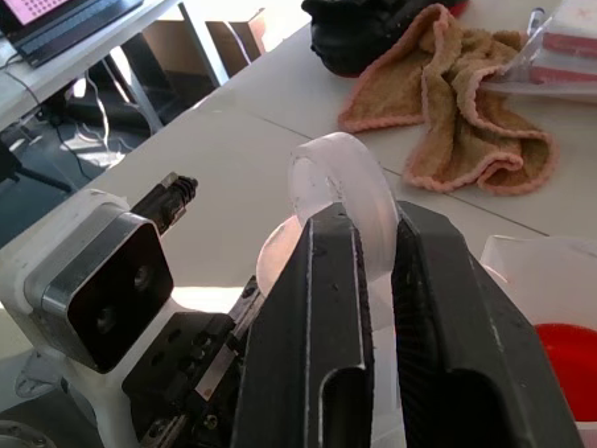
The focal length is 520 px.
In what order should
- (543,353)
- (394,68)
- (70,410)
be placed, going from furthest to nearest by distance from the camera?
(394,68) → (70,410) → (543,353)

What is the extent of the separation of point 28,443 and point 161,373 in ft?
0.32

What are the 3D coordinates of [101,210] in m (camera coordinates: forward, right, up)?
(0.168, -0.063, 0.004)

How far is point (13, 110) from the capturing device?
1295 millimetres

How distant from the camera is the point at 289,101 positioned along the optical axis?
65.8 cm

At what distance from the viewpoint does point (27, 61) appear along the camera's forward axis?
4.653 feet

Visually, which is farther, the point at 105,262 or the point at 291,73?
the point at 291,73

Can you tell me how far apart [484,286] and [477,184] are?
0.40 meters

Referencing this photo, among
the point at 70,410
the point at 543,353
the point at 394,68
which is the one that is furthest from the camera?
the point at 394,68

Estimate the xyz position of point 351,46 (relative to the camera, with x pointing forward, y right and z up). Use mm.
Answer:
(613, 65, 213)

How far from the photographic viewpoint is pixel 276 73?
72.5 cm

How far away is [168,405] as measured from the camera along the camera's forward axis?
0.560 feet

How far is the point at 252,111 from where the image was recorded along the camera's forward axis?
2.196 feet

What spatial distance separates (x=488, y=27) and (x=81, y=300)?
2.054ft

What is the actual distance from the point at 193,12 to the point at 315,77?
1.08 m

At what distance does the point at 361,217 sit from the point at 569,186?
38.1cm

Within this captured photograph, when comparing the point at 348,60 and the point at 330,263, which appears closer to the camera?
the point at 330,263

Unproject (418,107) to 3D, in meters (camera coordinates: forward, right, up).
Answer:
(0.540, 0.126, 0.123)

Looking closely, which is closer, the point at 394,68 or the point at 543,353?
the point at 543,353

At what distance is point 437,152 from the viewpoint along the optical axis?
18.63 inches

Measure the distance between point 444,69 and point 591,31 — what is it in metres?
0.14

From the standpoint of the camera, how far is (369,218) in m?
0.09

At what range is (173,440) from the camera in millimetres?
167
